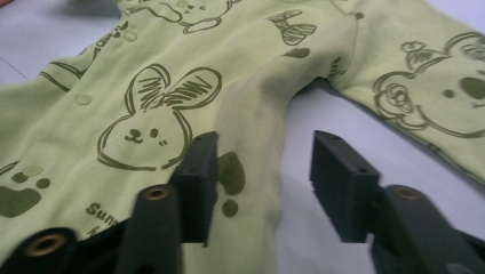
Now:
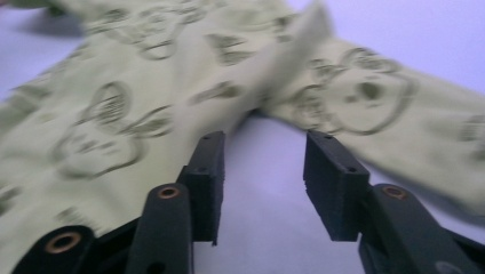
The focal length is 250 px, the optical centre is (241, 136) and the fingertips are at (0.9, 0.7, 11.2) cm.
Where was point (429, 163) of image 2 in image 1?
out of view
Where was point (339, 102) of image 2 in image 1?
[432, 94]
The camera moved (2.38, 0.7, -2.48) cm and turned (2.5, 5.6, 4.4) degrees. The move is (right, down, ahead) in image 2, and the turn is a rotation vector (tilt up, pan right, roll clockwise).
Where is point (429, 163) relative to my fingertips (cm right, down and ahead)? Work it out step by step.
Match in image 1: out of view, so can't triangulate
Estimated depth ≈ 14.0 cm
Right of the camera = (x - centre x) × depth / focal length = (429 - 241) × 14.0 / 250 = 10.5 cm
Down from the camera = (y - centre y) × depth / focal length = (163 - 136) × 14.0 / 250 = 1.5 cm
From the fingertips = (right, down, depth) - fingertips = (10.5, 1.5, 14.0) - (0.9, 0.7, 11.2) = (9.6, 0.8, 2.8) cm
Would the fingertips close on that exact spot? no
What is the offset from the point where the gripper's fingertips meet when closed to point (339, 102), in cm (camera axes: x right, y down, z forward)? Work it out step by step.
Match in image 1: (432, 94)
Lens distortion: small
Corrected for the turn = (432, 94) rotated by (-2.5, -5.6, -4.4) degrees = (392, 95)
Parallax in x = 392 - 339 = 53 px
Pixels from centre = 392 - 241 = 151 px
Depth = (focal length × move right - pixels from centre × move ahead) / parallax = (250 × 2.38 - 151 × (-2.48)) / 53 = (595 - (-374.48)) / 53 = 969.48 / 53 = 18.3 cm
Right of the camera = (x - centre x) × depth / focal length = (339 - 241) × 18.3 / 250 = 7.2 cm
Down from the camera = (y - centre y) × depth / focal length = (102 - 136) × 18.3 / 250 = -2.5 cm
From the fingertips = (right, down, depth) - fingertips = (7.2, -2.5, 18.3) - (0.9, 0.7, 11.2) = (6.3, -3.2, 7.1) cm
Would the fingertips close on that exact spot? no
